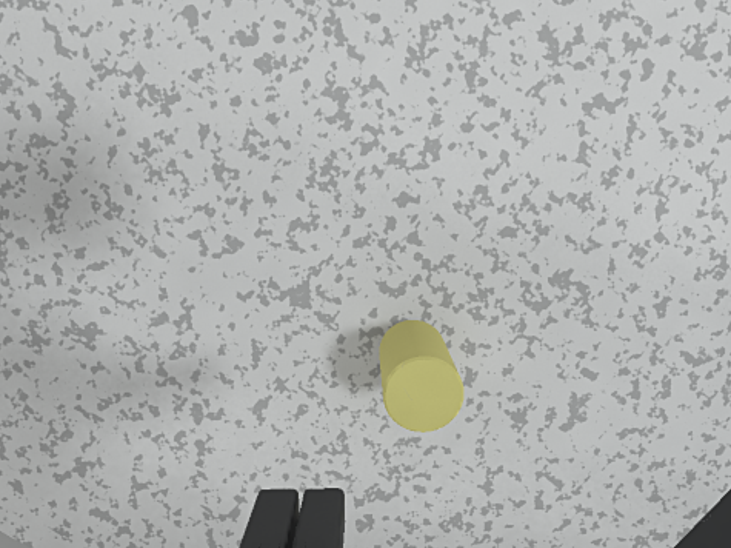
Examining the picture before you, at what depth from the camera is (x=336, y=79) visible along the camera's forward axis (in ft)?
0.63

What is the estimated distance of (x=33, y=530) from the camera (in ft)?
0.75

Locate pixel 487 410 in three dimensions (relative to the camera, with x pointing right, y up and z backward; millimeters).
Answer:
(51, -57, -219)

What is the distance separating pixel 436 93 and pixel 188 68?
91mm

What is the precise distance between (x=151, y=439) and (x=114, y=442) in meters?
0.02

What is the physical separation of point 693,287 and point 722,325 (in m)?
0.02

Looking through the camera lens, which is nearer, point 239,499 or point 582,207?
point 582,207

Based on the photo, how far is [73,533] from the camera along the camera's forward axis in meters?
0.23

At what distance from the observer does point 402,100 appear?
193 mm

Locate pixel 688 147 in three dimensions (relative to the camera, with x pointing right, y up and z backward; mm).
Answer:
(123, 48, -197)

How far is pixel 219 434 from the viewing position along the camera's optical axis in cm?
22.1

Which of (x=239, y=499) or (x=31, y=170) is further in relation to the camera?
(x=239, y=499)

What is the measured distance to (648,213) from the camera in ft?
0.66

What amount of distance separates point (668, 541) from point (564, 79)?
204 mm

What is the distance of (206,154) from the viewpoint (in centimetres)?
19.7

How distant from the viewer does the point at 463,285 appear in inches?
8.17

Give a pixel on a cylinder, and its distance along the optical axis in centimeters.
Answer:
[419, 377], 17.1 centimeters

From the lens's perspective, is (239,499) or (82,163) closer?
(82,163)
